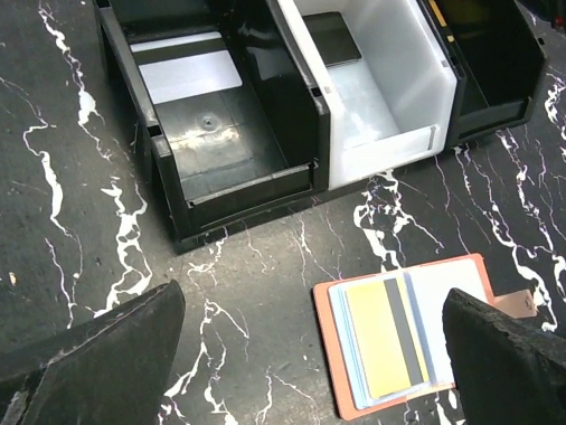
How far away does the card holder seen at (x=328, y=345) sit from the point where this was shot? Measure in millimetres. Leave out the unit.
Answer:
332
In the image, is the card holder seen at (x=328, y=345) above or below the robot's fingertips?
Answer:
below
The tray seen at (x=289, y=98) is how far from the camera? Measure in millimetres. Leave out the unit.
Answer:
326
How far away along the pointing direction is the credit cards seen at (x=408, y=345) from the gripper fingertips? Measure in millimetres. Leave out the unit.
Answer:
81
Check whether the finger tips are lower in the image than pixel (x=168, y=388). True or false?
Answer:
false
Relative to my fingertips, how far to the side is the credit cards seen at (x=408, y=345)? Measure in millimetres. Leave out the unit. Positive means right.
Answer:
+75
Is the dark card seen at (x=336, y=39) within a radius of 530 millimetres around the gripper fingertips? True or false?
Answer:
true
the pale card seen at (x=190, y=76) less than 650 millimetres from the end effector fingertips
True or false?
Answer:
true
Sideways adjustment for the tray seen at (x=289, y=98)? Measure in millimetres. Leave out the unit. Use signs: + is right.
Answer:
-20
